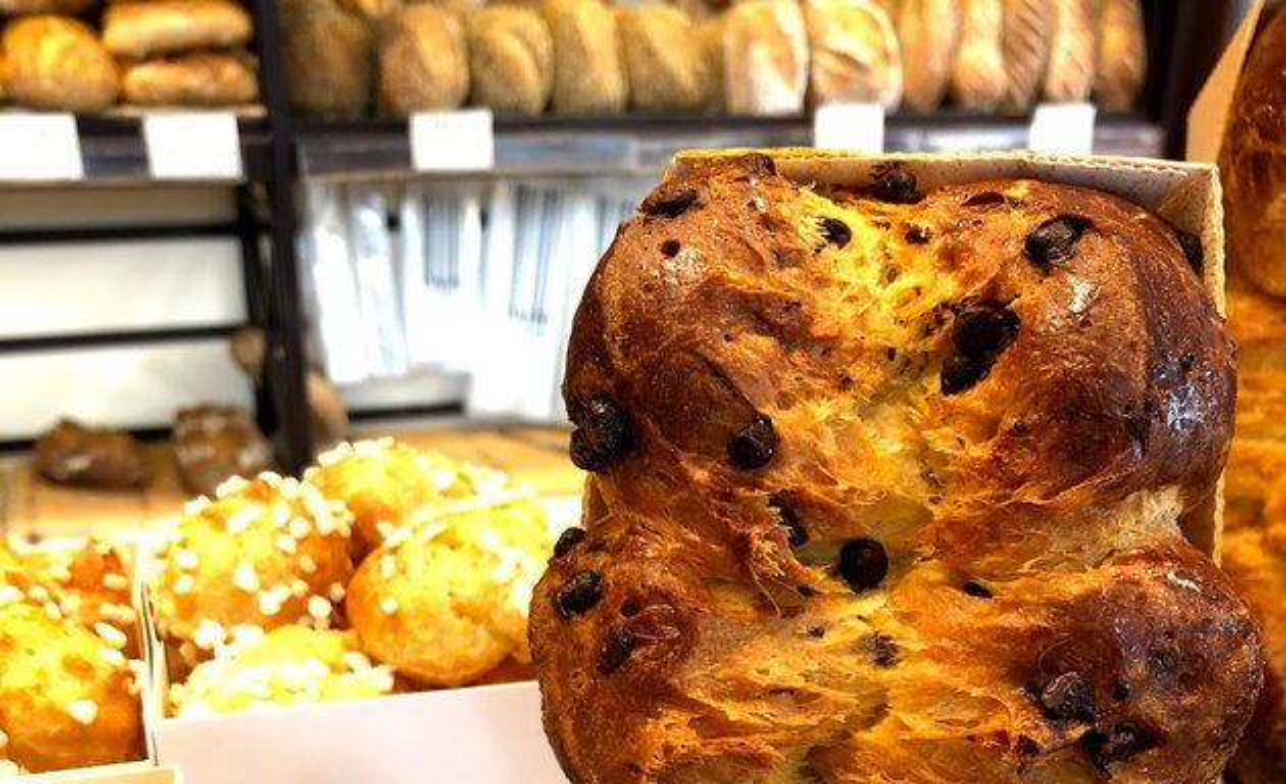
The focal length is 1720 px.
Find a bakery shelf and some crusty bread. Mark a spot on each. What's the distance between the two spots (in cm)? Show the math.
Bakery shelf: pixel (664, 139), depth ≈ 190.7 cm
Crusty bread: pixel (192, 80), depth ≈ 175.0 cm
Gap in the image plane ≈ 48.3 cm
Depth gap = 190.7 - 175.0 = 15.7 cm
Total distance = sqrt(gap in the image plane^2 + depth gap^2) = sqrt(48.3^2 + 15.7^2) = 50.8 cm
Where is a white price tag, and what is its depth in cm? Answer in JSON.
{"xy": [192, 145], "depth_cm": 173.8}
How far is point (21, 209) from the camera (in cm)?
206.7
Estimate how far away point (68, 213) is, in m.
2.093
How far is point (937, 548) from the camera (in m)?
0.872
